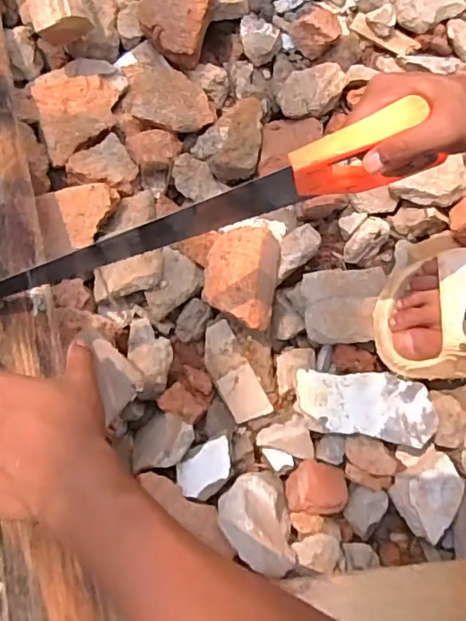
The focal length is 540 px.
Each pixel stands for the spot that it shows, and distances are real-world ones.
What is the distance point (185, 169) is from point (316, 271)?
186 millimetres

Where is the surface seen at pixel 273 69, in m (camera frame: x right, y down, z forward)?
(0.051, -0.300, 0.623)

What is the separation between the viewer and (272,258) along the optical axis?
0.551m

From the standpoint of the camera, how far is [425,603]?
52.0 centimetres

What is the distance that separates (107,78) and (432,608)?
0.612 m

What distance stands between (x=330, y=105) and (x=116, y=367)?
0.384 metres

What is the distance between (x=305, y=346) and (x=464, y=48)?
1.389ft

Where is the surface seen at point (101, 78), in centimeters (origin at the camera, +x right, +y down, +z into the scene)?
(-15.7, -28.0, 60.2)

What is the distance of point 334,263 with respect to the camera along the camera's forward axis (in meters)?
0.606

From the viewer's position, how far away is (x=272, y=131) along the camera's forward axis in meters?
0.604

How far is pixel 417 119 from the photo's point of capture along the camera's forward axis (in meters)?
0.343

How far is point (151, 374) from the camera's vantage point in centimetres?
56.3

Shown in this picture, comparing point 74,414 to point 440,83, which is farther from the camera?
point 74,414

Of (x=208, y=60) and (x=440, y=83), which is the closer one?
(x=440, y=83)

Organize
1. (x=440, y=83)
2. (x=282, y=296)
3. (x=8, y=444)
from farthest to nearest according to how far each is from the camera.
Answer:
(x=282, y=296)
(x=8, y=444)
(x=440, y=83)

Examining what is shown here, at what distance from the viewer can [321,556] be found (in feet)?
1.808

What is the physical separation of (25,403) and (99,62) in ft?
1.352

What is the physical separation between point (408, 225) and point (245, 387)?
0.832 feet

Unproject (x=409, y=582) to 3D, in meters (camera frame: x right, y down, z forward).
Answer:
(0.150, 0.218, 0.525)

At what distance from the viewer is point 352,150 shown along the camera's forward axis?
1.167 feet

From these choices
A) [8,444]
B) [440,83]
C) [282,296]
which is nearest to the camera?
[440,83]

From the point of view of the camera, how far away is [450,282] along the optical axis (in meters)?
0.534

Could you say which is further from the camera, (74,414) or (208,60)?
(208,60)
